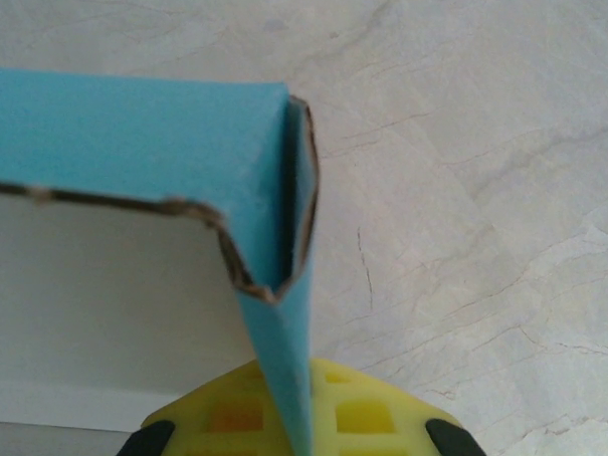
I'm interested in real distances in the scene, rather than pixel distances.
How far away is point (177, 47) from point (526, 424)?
0.983 ft

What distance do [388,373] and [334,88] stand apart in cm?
16.2

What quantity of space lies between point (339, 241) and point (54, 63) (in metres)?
0.161

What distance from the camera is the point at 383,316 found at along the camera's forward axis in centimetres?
22.2

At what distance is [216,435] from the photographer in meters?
0.060

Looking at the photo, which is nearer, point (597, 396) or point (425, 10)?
point (425, 10)

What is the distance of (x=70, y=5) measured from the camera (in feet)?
0.589

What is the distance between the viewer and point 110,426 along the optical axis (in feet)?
0.566

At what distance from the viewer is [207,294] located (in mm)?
170

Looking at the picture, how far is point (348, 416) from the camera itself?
2.83 inches

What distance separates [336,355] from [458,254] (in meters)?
0.097

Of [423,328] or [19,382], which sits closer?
[19,382]

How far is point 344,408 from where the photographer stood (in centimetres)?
7.1

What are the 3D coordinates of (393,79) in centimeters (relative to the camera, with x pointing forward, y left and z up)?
(23.4, -5.3, 8.7)

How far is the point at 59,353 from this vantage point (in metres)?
0.162

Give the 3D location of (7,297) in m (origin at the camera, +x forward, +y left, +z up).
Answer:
(0.153, 0.118, -0.028)

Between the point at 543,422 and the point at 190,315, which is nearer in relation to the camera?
the point at 190,315
